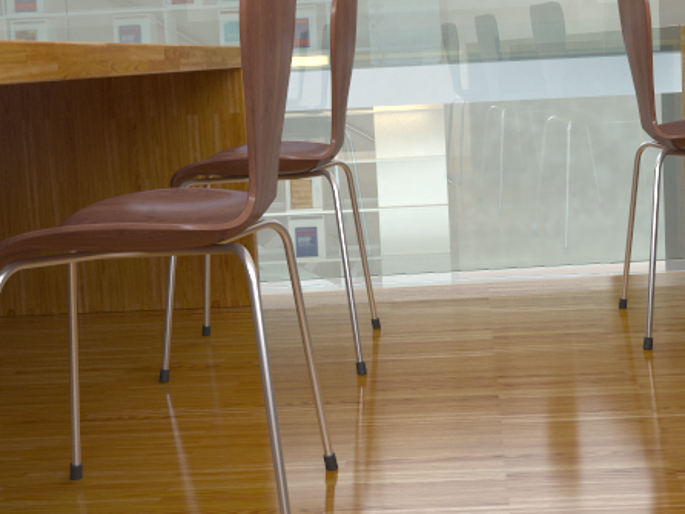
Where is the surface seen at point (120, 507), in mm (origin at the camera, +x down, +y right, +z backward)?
(327, -289, -1805)

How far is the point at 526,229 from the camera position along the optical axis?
3.31 metres

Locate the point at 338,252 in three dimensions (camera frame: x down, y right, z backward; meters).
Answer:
(-0.01, -0.01, -3.32)

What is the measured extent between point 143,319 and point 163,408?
0.84m

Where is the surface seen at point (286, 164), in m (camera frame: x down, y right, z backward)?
(-0.17, -0.10, -2.45)

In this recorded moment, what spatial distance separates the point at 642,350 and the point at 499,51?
1005mm

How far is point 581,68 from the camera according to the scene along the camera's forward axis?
3.25m

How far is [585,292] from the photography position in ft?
10.3

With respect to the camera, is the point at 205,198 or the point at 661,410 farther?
the point at 661,410

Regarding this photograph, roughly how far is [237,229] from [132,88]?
169 centimetres

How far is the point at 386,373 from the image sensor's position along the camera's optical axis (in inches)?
96.7

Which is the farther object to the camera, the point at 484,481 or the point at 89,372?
the point at 89,372

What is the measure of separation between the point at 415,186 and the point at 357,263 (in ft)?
0.77

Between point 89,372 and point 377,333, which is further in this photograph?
point 377,333

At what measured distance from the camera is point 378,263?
3319mm

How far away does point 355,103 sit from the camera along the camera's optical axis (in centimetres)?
326

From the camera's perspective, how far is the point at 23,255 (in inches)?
65.6

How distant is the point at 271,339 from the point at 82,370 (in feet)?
1.30

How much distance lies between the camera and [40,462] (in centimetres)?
203

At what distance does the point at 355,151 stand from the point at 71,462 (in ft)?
4.93

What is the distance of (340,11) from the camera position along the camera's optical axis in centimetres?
241

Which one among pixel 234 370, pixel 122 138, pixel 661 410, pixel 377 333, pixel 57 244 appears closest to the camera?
pixel 57 244

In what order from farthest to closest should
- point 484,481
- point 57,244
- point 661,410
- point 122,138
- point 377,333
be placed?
1. point 122,138
2. point 377,333
3. point 661,410
4. point 484,481
5. point 57,244
